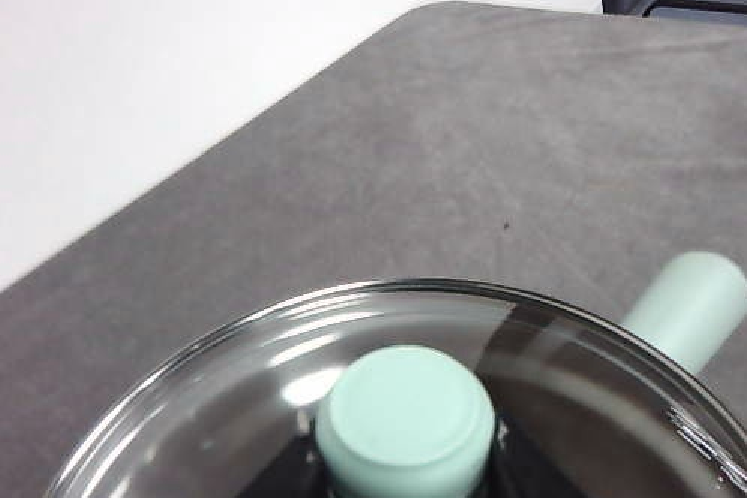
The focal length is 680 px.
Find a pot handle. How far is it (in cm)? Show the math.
Position in the image: (690, 308)
Edges: (656, 276), (728, 334)
Size in the image = sqrt((728 - 656)^2 + (334 - 276)^2) = 92 px
Actual size: about 3.0 cm
Distance from the camera = focal length * actual size / size in the image = 680 * 3.0 / 92 = 22.2 cm
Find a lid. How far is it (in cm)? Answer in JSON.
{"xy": [627, 425], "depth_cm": 16.8}
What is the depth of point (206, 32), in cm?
57.5
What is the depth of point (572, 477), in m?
0.167
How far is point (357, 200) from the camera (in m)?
0.516
